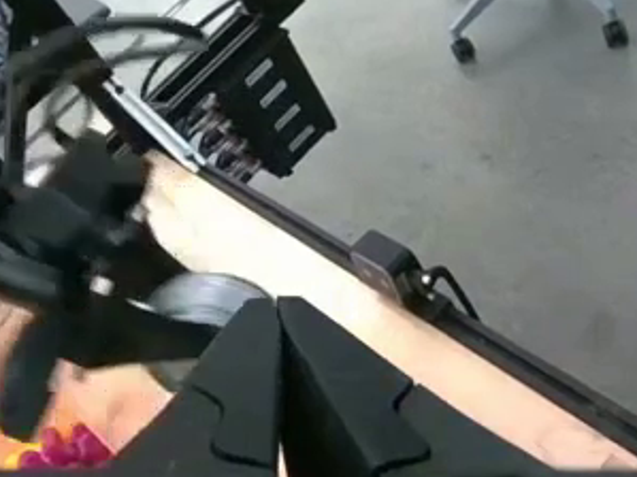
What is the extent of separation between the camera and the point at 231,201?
2.351ft

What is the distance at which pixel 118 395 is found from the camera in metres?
0.610

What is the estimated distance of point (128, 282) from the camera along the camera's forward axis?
0.396m

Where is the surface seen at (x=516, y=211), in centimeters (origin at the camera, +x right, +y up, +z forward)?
(43.9, 6.3, 164.3)

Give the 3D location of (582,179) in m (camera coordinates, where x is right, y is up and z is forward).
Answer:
(0.576, 0.133, 1.626)

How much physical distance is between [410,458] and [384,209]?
1.754 meters

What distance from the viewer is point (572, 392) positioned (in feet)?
1.508

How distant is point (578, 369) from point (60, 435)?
108.6 cm

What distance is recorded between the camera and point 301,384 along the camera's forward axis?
0.279 feet

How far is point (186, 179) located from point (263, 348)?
0.708 m

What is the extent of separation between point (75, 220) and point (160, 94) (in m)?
0.567

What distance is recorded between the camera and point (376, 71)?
217.0cm

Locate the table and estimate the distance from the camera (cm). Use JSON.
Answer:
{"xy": [465, 371], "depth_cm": 49.7}

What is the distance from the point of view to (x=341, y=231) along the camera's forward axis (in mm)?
1816

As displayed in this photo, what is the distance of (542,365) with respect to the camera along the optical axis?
1.570ft

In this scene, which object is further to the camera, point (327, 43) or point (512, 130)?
point (327, 43)

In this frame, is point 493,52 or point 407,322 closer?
point 407,322

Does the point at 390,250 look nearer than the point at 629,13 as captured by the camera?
Yes
